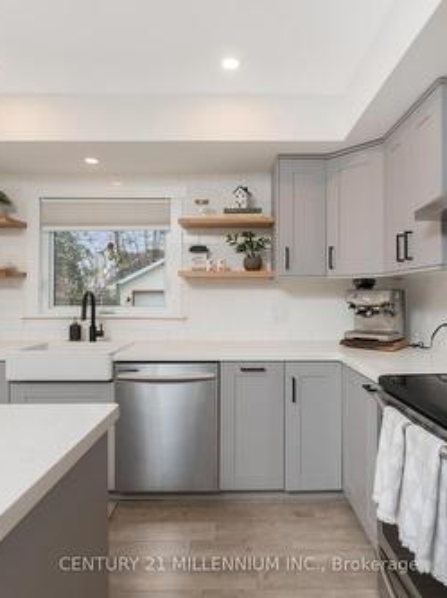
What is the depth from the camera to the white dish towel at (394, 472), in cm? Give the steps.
Opposite edges: (396, 409), (382, 522)
Actual size parallel to the image plane ≈ 37.1 cm
Size in the image = √((396 − 382)² + (522 − 409)²) = 114 px
Focal length ≈ 470 px
Distance = focal length × actual size / size in the image = 470 × 37.1 / 114 = 153.0 cm
